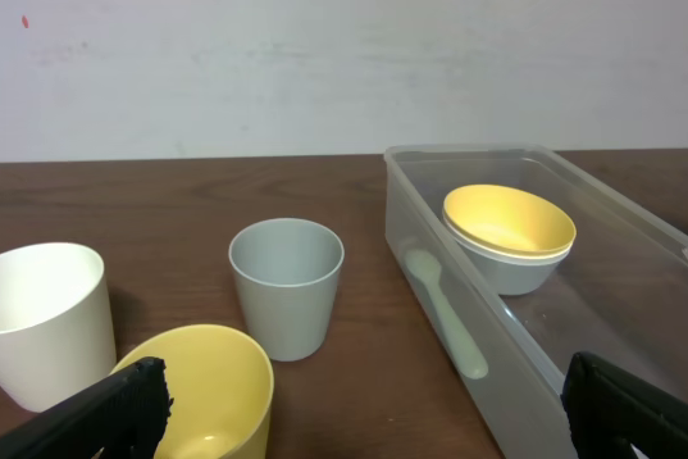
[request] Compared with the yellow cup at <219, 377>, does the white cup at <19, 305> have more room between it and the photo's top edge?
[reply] No.
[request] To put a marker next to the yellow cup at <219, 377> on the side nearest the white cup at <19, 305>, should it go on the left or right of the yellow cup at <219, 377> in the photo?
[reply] Left.
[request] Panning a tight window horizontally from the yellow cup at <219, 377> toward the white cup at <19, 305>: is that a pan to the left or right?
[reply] Left.
